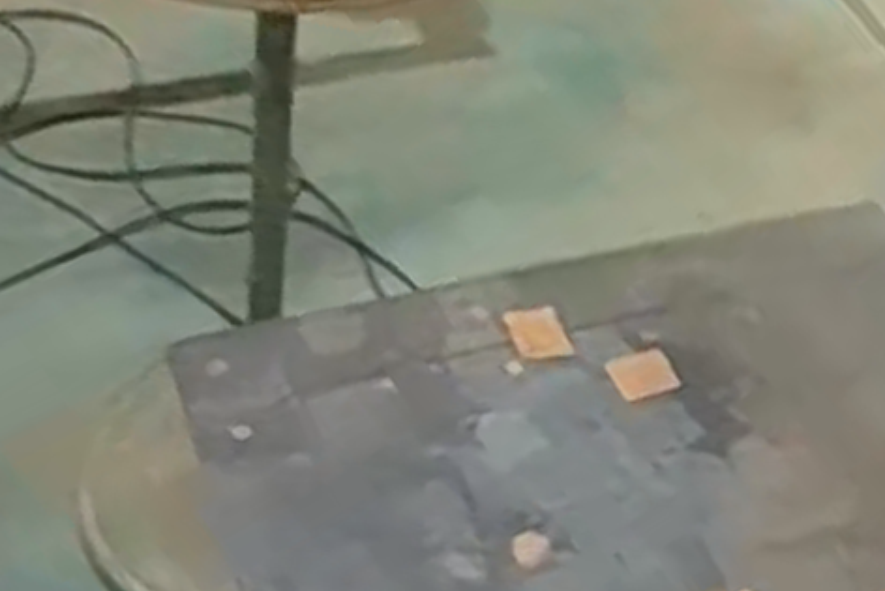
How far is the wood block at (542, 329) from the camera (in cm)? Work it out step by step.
Edge pixels: (502, 315), (574, 354)
Physical span ≈ 5.5 cm
Span in pixels = √((574 − 502)² + (354 − 315)²) = 82 px
Focal length ≈ 1480 px
Distance from the camera = focal length × physical span / span in pixels = 1480 × 5.5 / 82 = 99.3 cm
